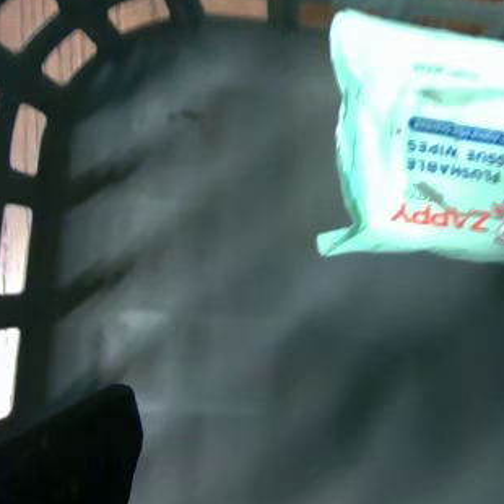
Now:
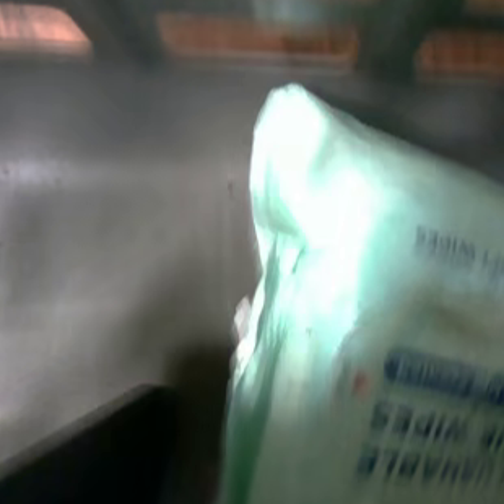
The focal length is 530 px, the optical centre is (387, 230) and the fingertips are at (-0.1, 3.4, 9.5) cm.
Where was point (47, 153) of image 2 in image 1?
[234, 73]
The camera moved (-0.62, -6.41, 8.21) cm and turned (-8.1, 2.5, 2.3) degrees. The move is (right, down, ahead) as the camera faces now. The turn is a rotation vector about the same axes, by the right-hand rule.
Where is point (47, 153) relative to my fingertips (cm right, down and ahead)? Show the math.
In image 1: (234, 73)
Lens distortion: small
With the camera's turn undone = (234, 73) rotated by (8.1, -2.5, -2.3) degrees = (191, -8)
Shift in y = -8 - 153 = -161 px
Pixels from centre = -8 - 230 = -238 px
Depth = (focal length · move down - pixels from centre · move ahead) / shift = (530 · (-6.41) - (-238) · 8.21) / (-161) = (-3397.3 - (-1953.98)) / (-161) = -1443.32 / (-161) = 9.0 cm
Right of the camera = (x - centre x) · depth / focal length = (47 - 387) · 9.0 / 530 = -5.8 cm
Down from the camera = (y - centre y) · depth / focal length = (153 - 230) · 9.0 / 530 = -1.3 cm
From the fingertips = (right, down, depth) - fingertips = (-5.8, -1.3, 9.0) - (-0.1, 3.4, 9.5) = (-5.7, -4.7, -0.5) cm
Between the fingers? no
